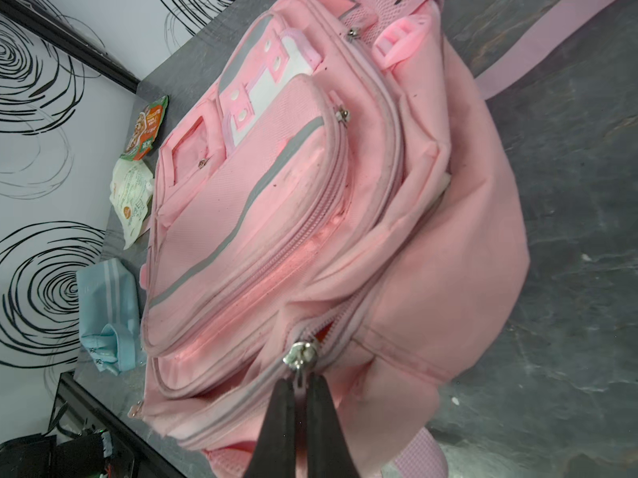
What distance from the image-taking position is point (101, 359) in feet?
1.256

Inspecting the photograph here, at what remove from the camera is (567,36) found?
0.201 m

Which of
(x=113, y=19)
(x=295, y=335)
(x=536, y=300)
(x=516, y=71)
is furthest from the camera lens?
(x=113, y=19)

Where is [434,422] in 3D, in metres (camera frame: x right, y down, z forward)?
(0.080, 0.121, 0.196)

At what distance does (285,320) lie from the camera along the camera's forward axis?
0.330 feet

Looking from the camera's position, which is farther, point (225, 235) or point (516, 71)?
point (516, 71)

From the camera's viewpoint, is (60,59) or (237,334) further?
(60,59)

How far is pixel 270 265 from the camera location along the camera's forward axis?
138mm

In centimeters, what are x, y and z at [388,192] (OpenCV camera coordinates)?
(3.0, -1.9, 11.9)

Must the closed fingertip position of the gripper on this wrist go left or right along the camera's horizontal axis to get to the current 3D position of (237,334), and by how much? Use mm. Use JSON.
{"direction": "left", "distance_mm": 35}

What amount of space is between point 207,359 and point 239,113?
20.1cm

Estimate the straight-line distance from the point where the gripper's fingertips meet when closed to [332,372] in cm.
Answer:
1.6

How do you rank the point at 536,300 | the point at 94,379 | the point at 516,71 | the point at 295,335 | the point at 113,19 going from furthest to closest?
1. the point at 113,19
2. the point at 94,379
3. the point at 516,71
4. the point at 536,300
5. the point at 295,335

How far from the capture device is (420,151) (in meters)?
0.120

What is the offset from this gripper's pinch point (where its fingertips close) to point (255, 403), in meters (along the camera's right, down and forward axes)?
(-0.017, 0.010, 0.009)

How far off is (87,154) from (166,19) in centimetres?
37.0

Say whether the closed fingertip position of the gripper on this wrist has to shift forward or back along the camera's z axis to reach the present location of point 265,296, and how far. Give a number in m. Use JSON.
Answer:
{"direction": "forward", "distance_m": 0.047}

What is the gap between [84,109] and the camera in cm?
64.0

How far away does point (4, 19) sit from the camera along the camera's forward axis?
1.729 ft

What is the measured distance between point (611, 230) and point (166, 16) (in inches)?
31.15

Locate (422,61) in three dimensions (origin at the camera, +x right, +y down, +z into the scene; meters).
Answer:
(0.053, -0.086, 0.142)

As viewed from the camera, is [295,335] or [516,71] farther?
[516,71]

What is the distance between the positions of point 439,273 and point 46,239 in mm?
825

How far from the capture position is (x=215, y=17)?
1.684 ft

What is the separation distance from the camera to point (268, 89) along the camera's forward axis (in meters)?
0.220

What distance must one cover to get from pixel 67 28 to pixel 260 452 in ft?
3.155

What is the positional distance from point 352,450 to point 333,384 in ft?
0.091
